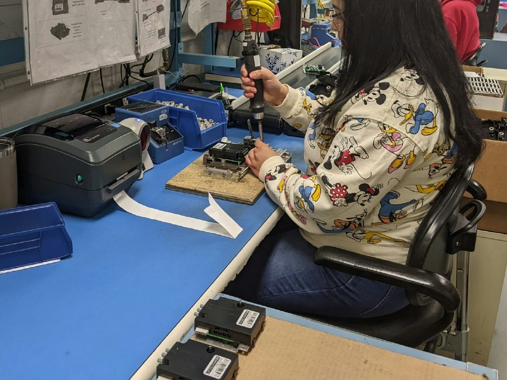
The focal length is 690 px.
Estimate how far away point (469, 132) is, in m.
1.46
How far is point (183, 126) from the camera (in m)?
1.91
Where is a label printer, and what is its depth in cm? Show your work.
Pixel: (80, 161)
Edges: (19, 172), (146, 149)
Span in pixels = √((146 - 19)² + (172 - 149)²) = 129 px
True span ≈ 28.3 cm
Distance = focal length · true span / span in pixels = 690 · 28.3 / 129 = 151.4 cm
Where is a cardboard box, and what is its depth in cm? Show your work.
Pixel: (501, 178)
Edges: (501, 112), (504, 233)
Span in pixels = √((504 - 501)² + (233 - 112)²) = 121 px
True span ≈ 35.4 cm
Distance = focal length · true span / span in pixels = 690 · 35.4 / 121 = 201.9 cm
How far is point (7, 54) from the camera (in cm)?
168.7
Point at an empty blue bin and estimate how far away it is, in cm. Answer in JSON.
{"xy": [11, 239], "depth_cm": 133.8}
